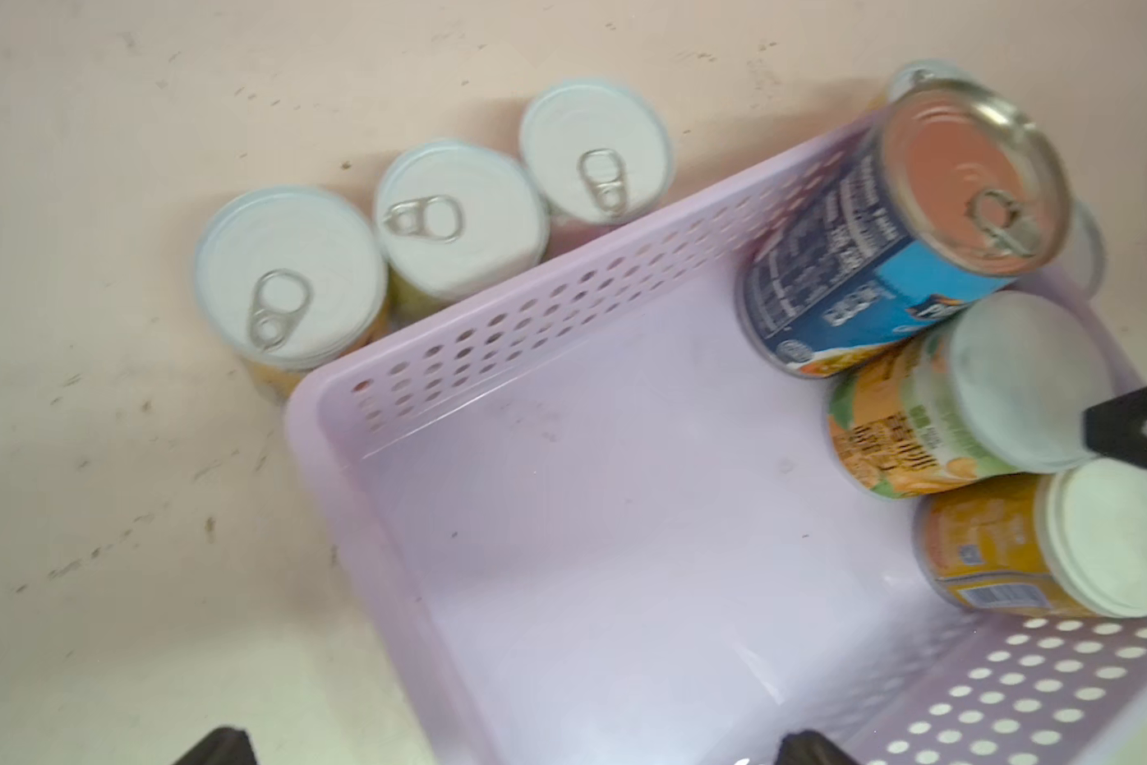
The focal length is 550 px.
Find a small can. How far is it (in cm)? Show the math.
Pixel: (940, 214)
Edges: (852, 153), (943, 318)
Apparent size = √((943 − 852)² + (318 − 153)²) = 188 px
True size ≈ 7.6 cm
Distance from the camera = focal length × true size ÷ apparent size = 550 × 7.6 ÷ 188 = 22.2 cm
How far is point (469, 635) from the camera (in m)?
0.256
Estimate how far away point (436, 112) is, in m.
0.323
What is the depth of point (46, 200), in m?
0.275
